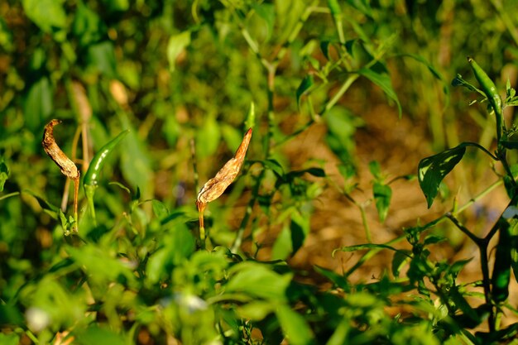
Quick question, how long is the dried brown chili pepper located at (221, 180)? [inches] Digits only.
2.5
How wide is the green chili pepper located at (97, 170), so I know how far to open the claw? [inches] Digits only.
0.3
What depth would a depth sensor at the camera report for the dried brown chili pepper located at (221, 180)? [inches] Digits only.
22.3
Out of the green chili pepper located at (97, 170) and the thin green stem located at (341, 92), which is closer in?
green chili pepper
